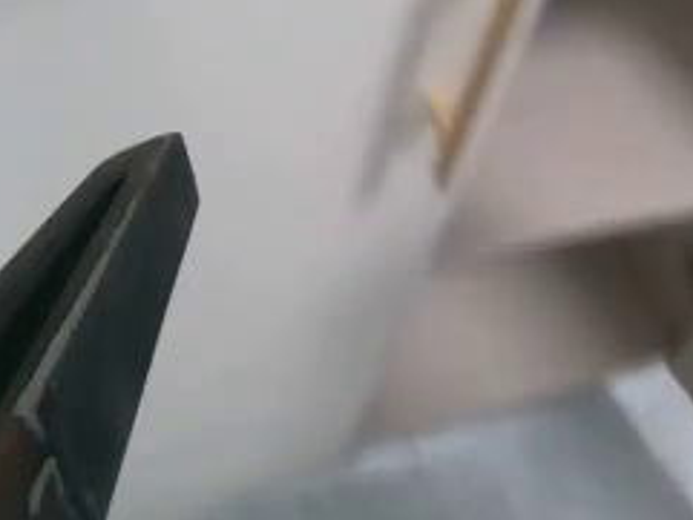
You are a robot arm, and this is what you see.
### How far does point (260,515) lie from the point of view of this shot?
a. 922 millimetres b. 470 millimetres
a.

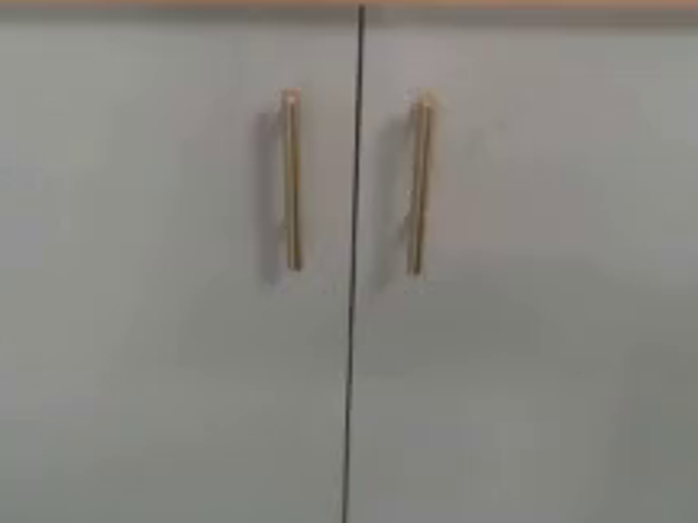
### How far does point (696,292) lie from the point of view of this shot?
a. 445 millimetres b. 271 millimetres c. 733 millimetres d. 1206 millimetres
c.

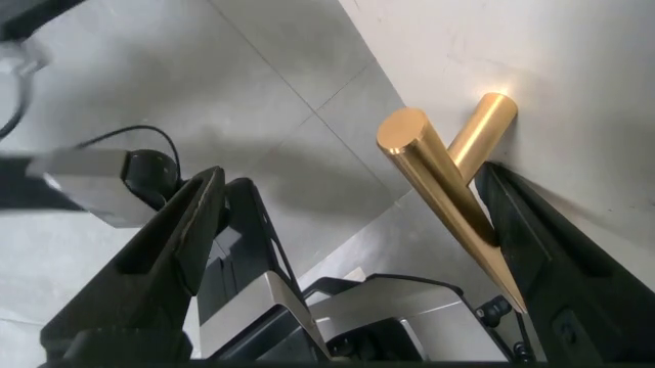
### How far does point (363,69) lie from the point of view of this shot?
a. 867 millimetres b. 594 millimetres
b.

